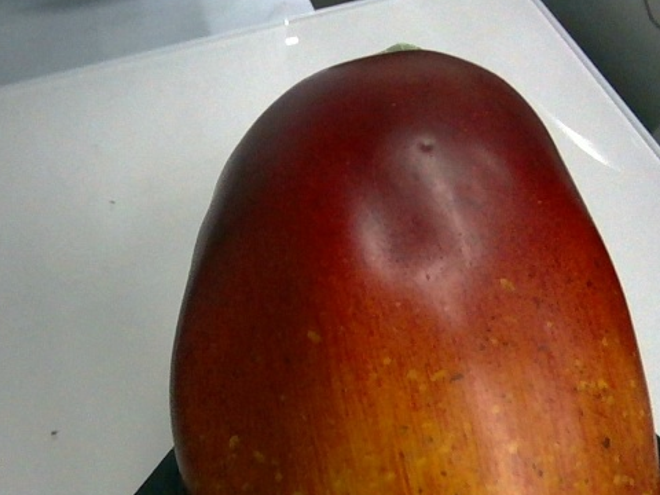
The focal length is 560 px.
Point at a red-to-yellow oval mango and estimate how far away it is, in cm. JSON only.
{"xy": [411, 396], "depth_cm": 6.1}
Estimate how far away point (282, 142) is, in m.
0.076
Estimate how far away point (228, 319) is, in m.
0.068
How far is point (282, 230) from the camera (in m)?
0.068
